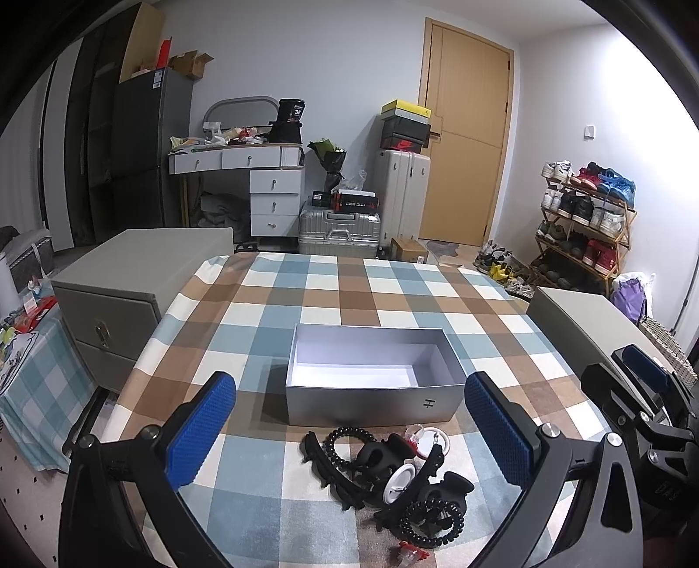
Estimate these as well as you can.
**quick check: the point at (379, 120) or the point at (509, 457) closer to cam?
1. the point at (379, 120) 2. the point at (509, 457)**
2. the point at (509, 457)

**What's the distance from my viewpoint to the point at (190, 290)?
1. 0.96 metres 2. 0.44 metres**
2. 0.44 metres

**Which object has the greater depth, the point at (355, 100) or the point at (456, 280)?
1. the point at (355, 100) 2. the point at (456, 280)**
1. the point at (355, 100)

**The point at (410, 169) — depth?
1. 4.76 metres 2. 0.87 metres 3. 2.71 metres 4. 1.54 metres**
4. 1.54 metres

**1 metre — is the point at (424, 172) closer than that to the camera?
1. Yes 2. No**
2. No

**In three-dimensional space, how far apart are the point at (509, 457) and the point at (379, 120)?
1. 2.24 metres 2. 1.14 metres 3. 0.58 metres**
1. 2.24 metres

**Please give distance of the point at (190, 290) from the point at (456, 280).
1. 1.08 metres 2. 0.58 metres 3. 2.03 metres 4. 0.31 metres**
2. 0.58 metres

